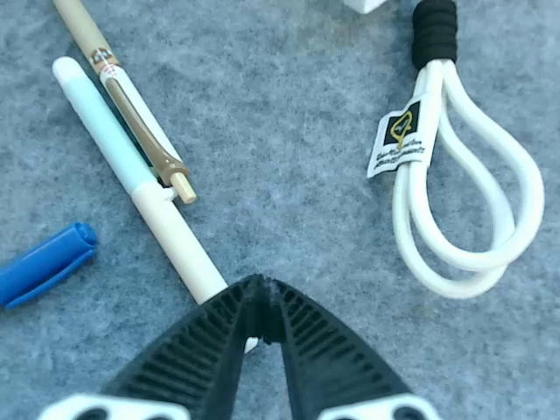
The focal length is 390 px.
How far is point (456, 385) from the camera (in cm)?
13.2
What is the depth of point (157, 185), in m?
0.146
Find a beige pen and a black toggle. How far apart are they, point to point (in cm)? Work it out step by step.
Beige pen: at (132, 105), depth ≈ 15.0 cm
Black toggle: at (435, 30), depth ≈ 14.8 cm
Offset in the image plane ≈ 11.7 cm
Depth offset = 15.0 - 14.8 = 0.2 cm
Distance = √(offset in the image plane² + depth offset²) = √(11.7² + 0.2²) = 11.7 cm
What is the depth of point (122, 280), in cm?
14.6
